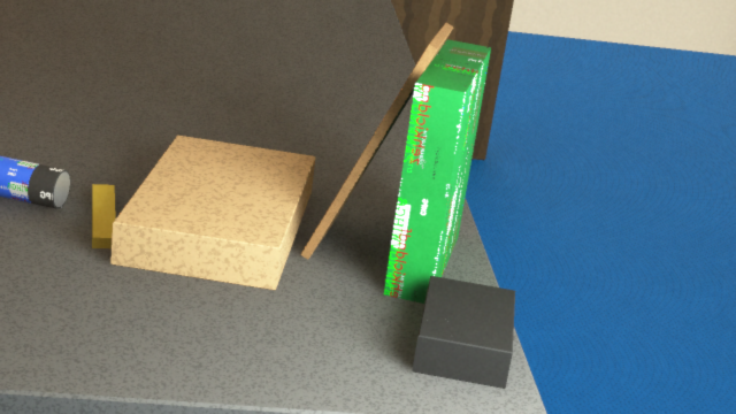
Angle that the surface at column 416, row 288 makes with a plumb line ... 0 degrees
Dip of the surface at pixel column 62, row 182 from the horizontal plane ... 89 degrees
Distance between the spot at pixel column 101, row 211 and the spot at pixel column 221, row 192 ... 98 mm
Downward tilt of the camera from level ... 23 degrees
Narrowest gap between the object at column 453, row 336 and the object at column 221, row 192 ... 113 mm
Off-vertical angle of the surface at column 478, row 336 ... 90 degrees
